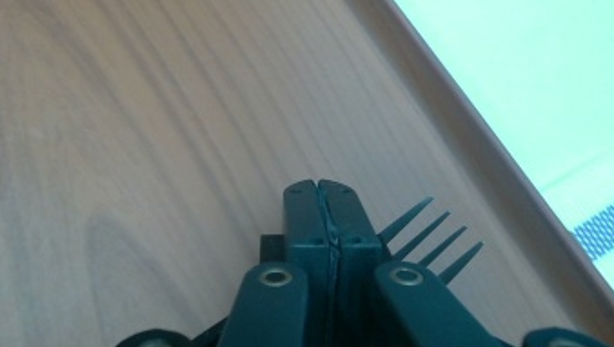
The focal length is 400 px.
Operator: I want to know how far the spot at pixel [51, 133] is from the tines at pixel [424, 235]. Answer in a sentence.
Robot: The spot at pixel [51, 133] and the tines at pixel [424, 235] are 12.2 centimeters apart.
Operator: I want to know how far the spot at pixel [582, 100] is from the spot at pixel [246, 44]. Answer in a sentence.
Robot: The spot at pixel [582, 100] and the spot at pixel [246, 44] are 12.7 centimeters apart.
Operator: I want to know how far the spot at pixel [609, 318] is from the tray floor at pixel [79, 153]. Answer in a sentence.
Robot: The spot at pixel [609, 318] and the tray floor at pixel [79, 153] are 16.7 centimeters apart.
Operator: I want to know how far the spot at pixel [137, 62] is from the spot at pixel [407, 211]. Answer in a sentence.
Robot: The spot at pixel [137, 62] and the spot at pixel [407, 211] are 10.4 centimeters apart.
